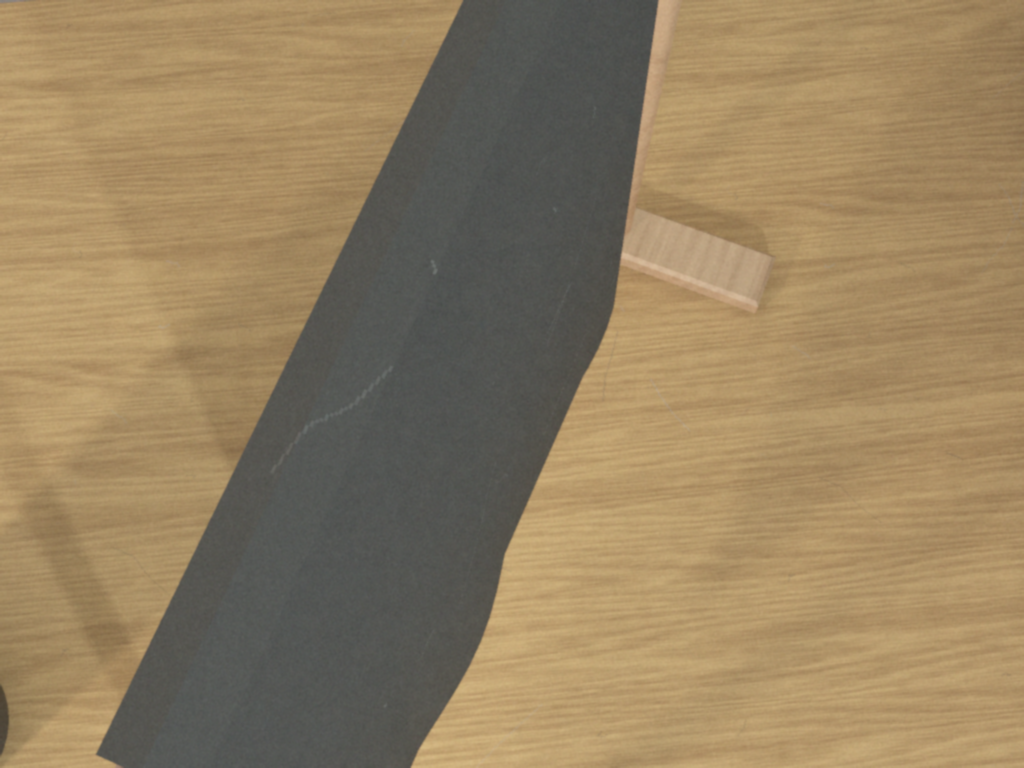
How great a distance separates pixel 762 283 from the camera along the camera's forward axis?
2.195 feet

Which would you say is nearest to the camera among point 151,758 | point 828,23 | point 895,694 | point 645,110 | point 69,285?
point 151,758

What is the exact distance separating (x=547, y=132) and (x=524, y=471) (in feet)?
0.72

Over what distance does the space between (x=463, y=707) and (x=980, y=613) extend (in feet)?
0.81

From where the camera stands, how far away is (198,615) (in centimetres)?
20.8

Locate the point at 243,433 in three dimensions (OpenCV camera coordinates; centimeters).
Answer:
(-13.1, 2.4, 65.1)

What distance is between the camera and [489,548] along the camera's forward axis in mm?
454

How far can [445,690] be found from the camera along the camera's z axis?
0.49 metres

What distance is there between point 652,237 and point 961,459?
0.19m

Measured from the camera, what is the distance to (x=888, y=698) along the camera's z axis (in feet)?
2.01

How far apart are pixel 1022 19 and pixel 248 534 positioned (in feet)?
2.16

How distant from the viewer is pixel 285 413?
0.722ft

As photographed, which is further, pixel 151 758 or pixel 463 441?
pixel 463 441

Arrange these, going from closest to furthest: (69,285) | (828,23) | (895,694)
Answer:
(895,694), (69,285), (828,23)

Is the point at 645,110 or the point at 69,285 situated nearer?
the point at 645,110

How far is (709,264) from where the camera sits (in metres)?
0.67

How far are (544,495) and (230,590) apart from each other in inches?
17.28

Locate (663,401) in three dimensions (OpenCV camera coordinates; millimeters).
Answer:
(75, 9, 660)

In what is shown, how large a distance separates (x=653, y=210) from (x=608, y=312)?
15.5 centimetres

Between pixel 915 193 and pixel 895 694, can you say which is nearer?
pixel 895 694

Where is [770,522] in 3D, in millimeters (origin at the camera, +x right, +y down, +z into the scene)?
(124, 66, 640)

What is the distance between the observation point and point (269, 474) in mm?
215

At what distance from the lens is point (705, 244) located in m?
0.68
